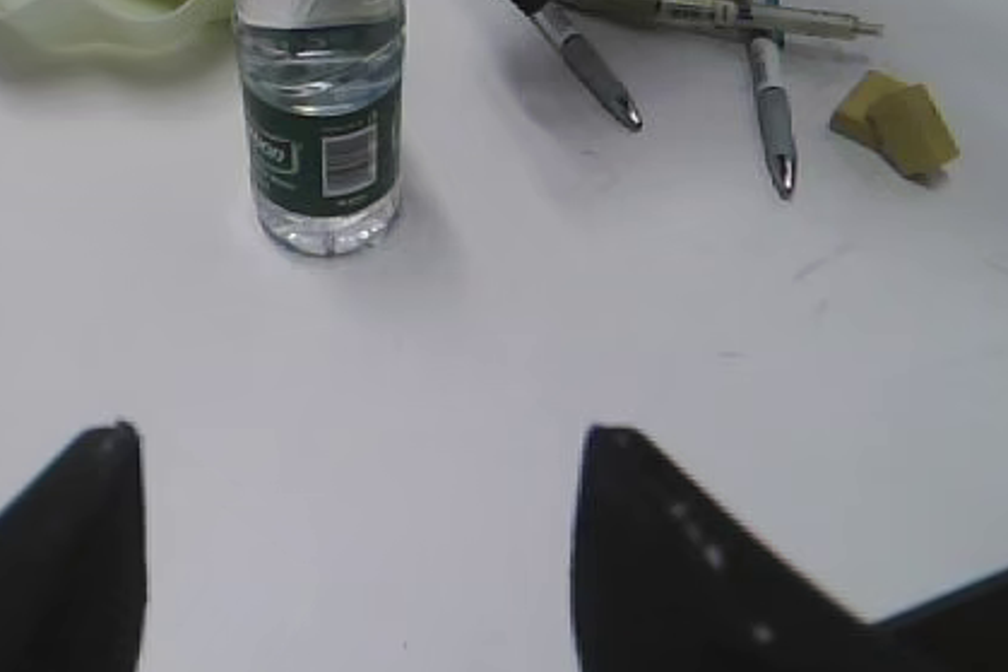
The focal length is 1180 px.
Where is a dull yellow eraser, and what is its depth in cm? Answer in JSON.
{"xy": [915, 138], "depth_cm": 45.8}
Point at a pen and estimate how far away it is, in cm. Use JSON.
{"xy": [583, 61], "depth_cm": 51.1}
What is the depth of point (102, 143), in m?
0.50
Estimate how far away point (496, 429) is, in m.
0.40
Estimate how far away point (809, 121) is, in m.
0.49
